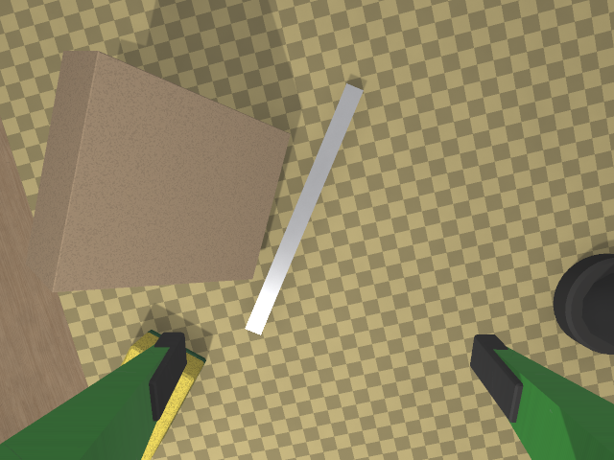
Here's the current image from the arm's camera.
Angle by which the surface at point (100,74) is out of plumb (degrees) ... 37°
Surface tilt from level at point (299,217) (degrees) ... 0°
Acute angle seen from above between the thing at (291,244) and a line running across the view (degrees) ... 67°
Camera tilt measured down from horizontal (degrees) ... 83°
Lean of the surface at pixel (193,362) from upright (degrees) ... 1°
